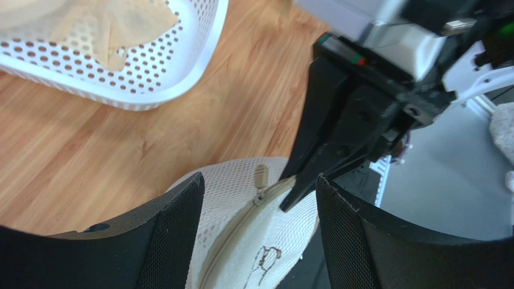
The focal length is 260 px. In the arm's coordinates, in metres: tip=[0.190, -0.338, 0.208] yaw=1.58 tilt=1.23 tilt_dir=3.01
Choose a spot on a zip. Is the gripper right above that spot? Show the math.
Zip: at (286, 184)
Spot straight below the gripper: (198, 209)
Gap right in the picture ≈ 0.038 m
Gap up in the picture ≈ 0.008 m
Picture right, in the arm's axes = (cos(yaw), sin(yaw)) = (cos(1.58), sin(1.58)) = (-0.009, 1.000)
Picture up, in the arm's axes = (-sin(yaw), cos(yaw)) = (-1.000, -0.009)
Move = gap right * picture right + gap up * picture up = 0.038 * (-0.009, 1.000) + 0.008 * (-1.000, -0.009) = (-0.008, 0.038) m
New position = tip + move = (0.190, -0.338) + (-0.008, 0.038) = (0.182, -0.300) m
Distance to move = sqrt((-0.008)^2 + 0.038^2) = 0.039 m
Lined up (within 0.02 m)? 0.039 >= 0.02, so no
